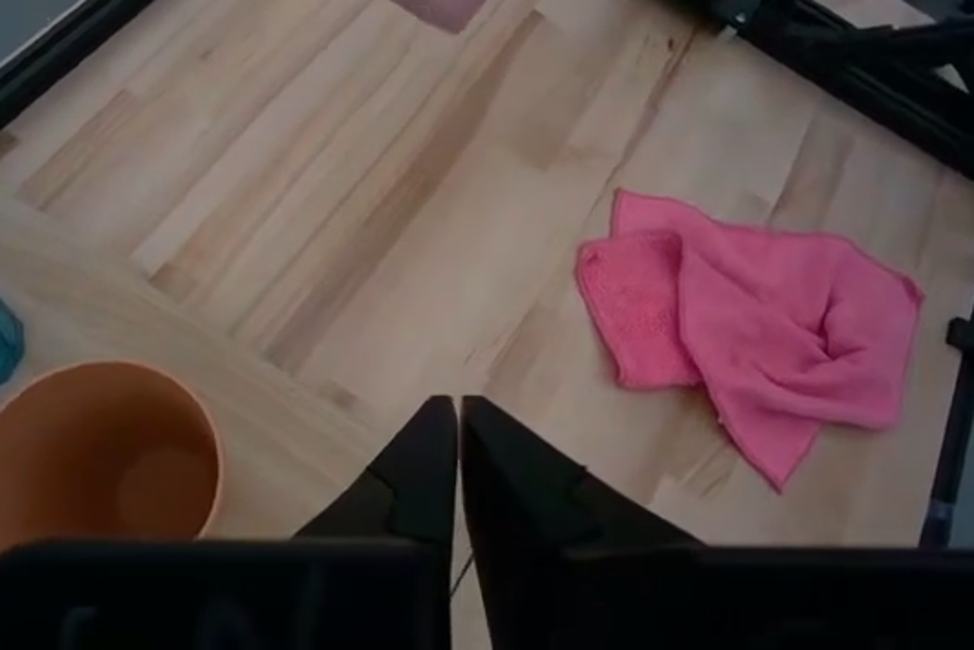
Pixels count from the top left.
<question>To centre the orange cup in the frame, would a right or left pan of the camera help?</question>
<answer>left</answer>
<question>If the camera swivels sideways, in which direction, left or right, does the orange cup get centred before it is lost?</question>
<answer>left</answer>
